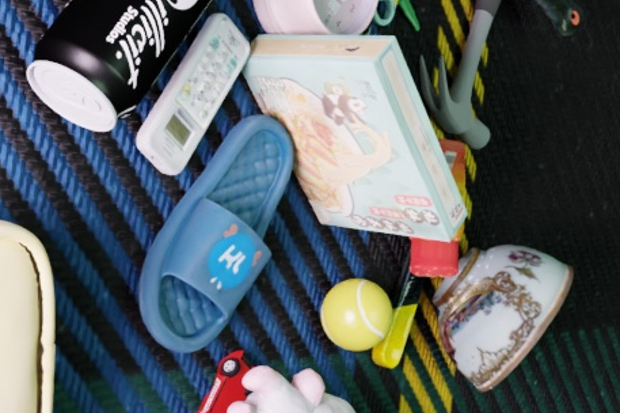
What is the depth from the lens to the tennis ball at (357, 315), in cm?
113.4
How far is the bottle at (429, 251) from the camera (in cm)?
122.2
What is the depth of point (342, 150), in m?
1.029
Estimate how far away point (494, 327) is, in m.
1.224
